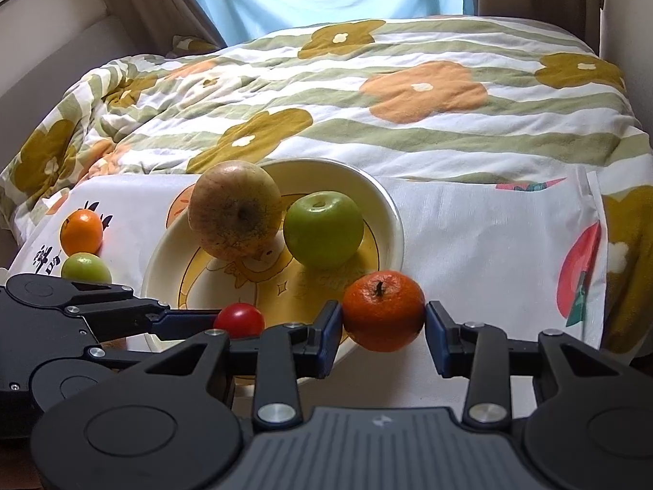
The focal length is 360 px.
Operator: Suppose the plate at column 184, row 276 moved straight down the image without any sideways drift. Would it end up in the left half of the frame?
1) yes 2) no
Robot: 1)
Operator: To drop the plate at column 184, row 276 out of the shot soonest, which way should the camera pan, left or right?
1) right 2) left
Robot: 1)
